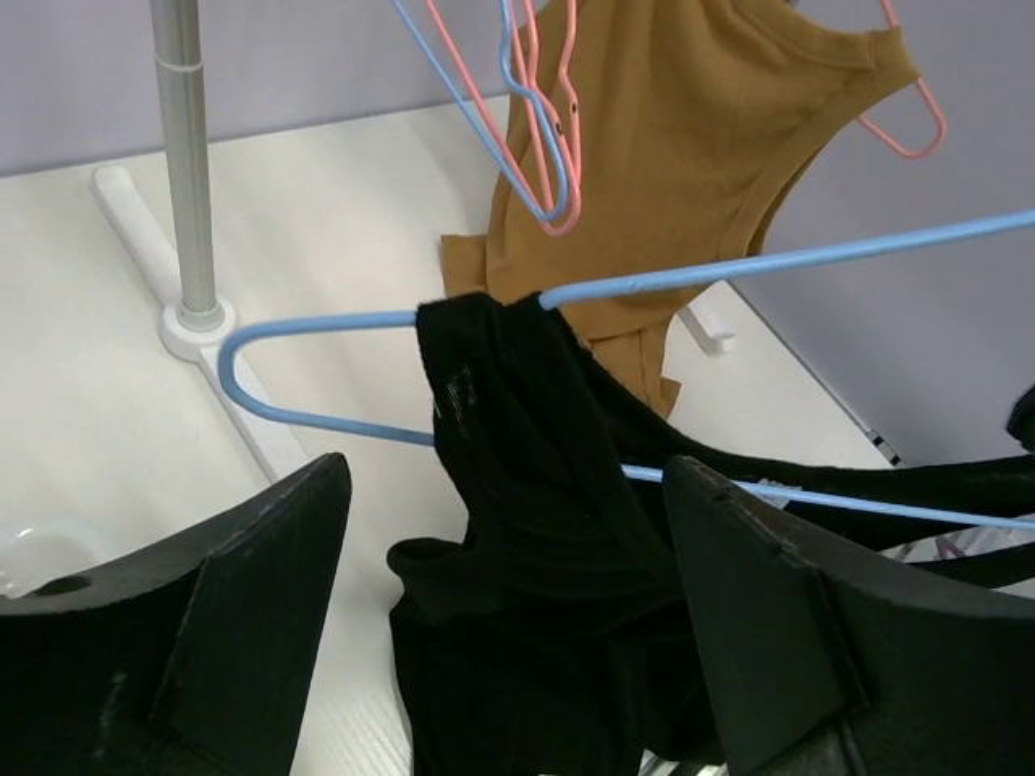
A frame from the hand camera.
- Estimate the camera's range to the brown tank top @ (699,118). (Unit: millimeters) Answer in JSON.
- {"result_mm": 543}
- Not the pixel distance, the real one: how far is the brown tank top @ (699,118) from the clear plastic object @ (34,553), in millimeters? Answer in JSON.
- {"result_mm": 569}
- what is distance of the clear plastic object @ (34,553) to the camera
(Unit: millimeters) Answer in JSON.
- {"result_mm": 339}
